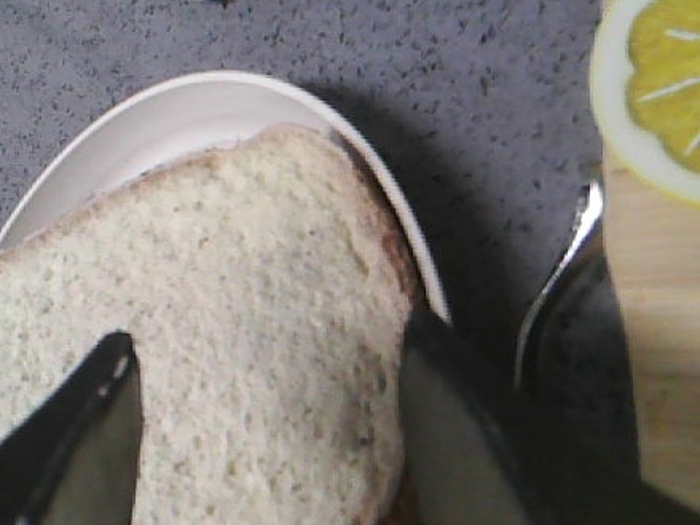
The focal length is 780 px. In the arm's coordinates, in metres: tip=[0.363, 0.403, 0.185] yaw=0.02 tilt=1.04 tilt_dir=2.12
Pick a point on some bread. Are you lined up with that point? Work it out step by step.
Bread: at (254, 265)
Going straight down, the gripper lands at: (396, 409)
Gap right in the picture: about -0.029 m
Gap up in the picture: about 0.033 m
Picture right, in the arm's axes = (cos(yaw), sin(yaw)) = (cos(0.02), sin(0.02)) = (1.000, 0.020)
Picture up, in the arm's axes = (-sin(yaw), cos(yaw)) = (-0.020, 1.000)
Move = gap right * picture right + gap up * picture up = -0.029 * (1.000, 0.020) + 0.033 * (-0.020, 1.000) = (-0.030, 0.032) m
Goal = tip + move = (0.363, 0.403) + (-0.030, 0.032) = (0.333, 0.435) m
Distance to move = sqrt((-0.030)^2 + 0.032^2) = 0.044 m
Lined up (within 0.02 m)? 0.044 >= 0.02, so no
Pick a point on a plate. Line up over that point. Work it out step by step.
Plate: at (190, 114)
Going straight down, the gripper lands at: (396, 409)
Gap right in the picture: about -0.071 m
Gap up in the picture: about 0.095 m
Picture right, in the arm's axes = (cos(yaw), sin(yaw)) = (cos(0.02), sin(0.02)) = (1.000, 0.020)
Picture up, in the arm's axes = (-sin(yaw), cos(yaw)) = (-0.020, 1.000)
Move = gap right * picture right + gap up * picture up = -0.071 * (1.000, 0.020) + 0.095 * (-0.020, 1.000) = (-0.073, 0.094) m
Goal = tip + move = (0.363, 0.403) + (-0.073, 0.094) = (0.290, 0.497) m
Distance to move = sqrt((-0.073)^2 + 0.094^2) = 0.119 m
Lined up to begin with (within 0.02 m)? 0.119 >= 0.02, so no
